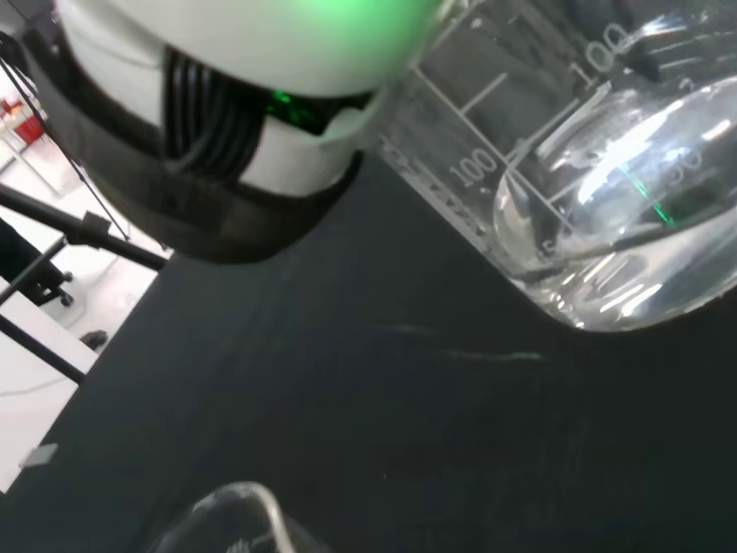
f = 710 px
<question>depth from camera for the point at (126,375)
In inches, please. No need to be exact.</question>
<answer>25 inches</answer>
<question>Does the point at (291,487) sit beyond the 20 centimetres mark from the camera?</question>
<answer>yes</answer>
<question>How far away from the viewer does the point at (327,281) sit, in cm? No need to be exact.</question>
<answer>54 centimetres</answer>
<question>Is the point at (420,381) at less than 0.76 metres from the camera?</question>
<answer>yes</answer>
